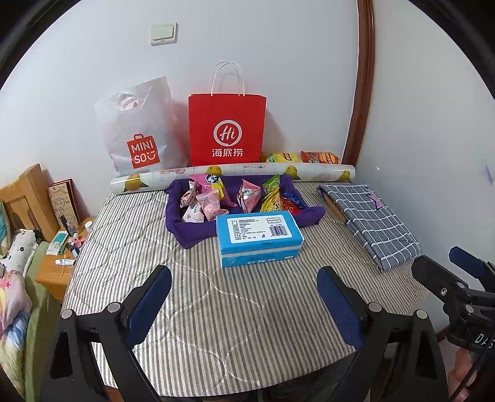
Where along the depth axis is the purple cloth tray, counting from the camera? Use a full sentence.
The depth at the purple cloth tray is 14.9 inches.

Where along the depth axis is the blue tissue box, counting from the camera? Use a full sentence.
The depth at the blue tissue box is 13.4 inches.

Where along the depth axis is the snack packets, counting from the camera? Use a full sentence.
The depth at the snack packets is 18.3 inches.

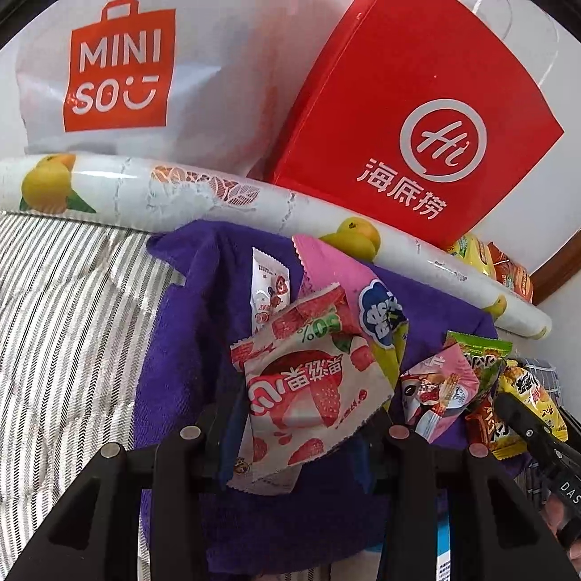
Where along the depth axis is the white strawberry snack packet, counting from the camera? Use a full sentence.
The depth at the white strawberry snack packet is 4.0 inches.

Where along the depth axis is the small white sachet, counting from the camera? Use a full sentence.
The depth at the small white sachet is 5.6 inches.

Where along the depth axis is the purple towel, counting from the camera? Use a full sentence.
The depth at the purple towel is 5.2 inches.

